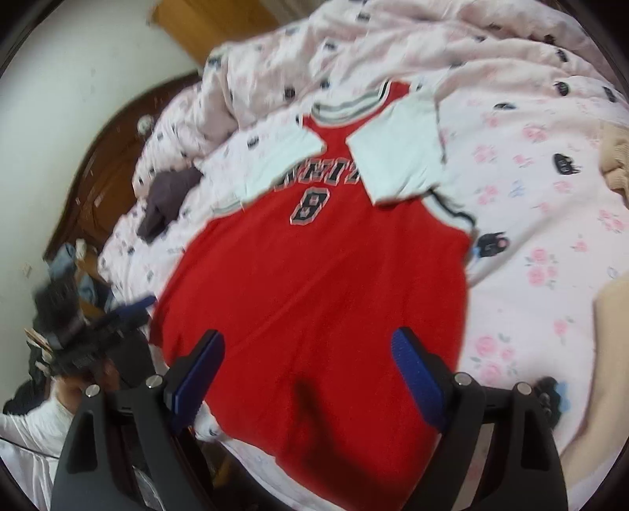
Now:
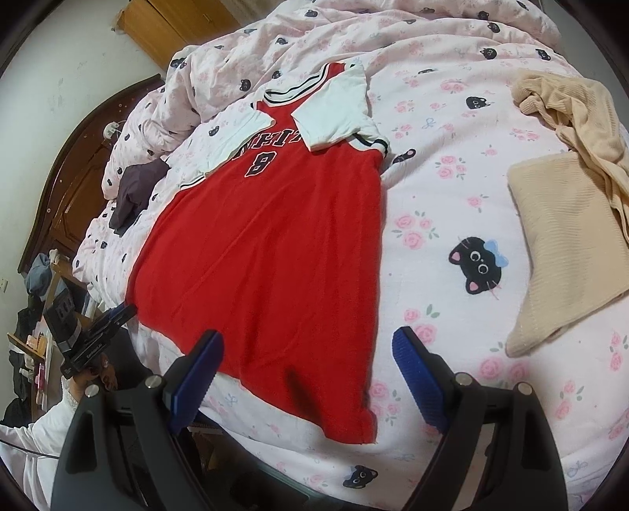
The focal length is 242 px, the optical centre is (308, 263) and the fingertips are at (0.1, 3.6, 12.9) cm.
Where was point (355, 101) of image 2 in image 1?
[428, 139]
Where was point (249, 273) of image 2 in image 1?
[294, 363]
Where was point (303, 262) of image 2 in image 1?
[364, 369]
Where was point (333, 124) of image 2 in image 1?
[403, 170]
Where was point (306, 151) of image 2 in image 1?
[367, 203]
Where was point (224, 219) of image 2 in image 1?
[265, 278]
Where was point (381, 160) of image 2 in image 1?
[469, 247]
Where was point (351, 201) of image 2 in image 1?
[430, 297]
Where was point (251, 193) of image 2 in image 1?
[298, 249]
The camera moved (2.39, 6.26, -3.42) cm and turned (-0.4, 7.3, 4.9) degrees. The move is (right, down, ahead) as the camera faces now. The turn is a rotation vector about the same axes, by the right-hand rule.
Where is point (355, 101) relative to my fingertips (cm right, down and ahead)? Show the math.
Match in image 1: (428, 139)
Lens distortion: too large to triangulate
Estimated depth ≈ 23.6 cm
Right of the camera ≈ 5.6 cm
Down from the camera ≈ -19.3 cm
From the fingertips = (right, down, depth) − fingertips = (5.6, -19.3, 23.6) − (0.1, 3.6, 12.9) = (5.5, -22.9, 10.7) cm
Between the fingers? no
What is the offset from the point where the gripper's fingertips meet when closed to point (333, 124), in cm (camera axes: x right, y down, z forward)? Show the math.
Match in image 1: (403, 170)
Lens distortion: too large to triangulate
Estimated depth ≈ 23.0 cm
Right of the camera ≈ 2.8 cm
Down from the camera ≈ -15.1 cm
From the fingertips = (right, down, depth) − fingertips = (2.8, -15.1, 23.0) − (0.1, 3.6, 12.9) = (2.7, -18.7, 10.1) cm
Between the fingers? no
